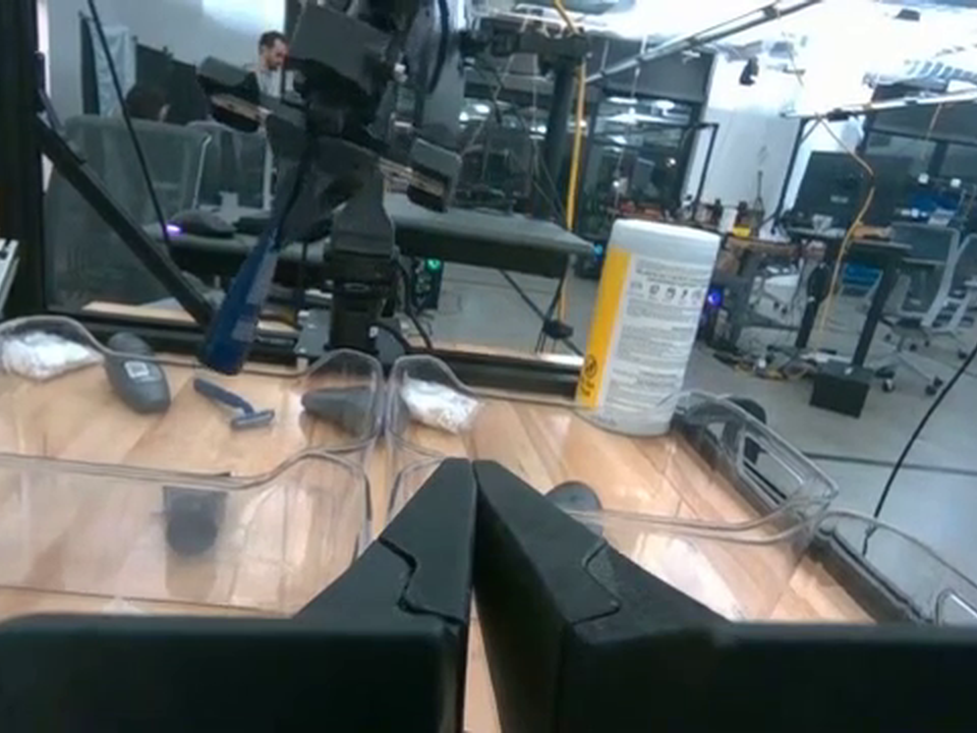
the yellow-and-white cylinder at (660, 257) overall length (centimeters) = 21.2
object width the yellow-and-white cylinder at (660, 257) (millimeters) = 99
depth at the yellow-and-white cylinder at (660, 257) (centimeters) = 64.1
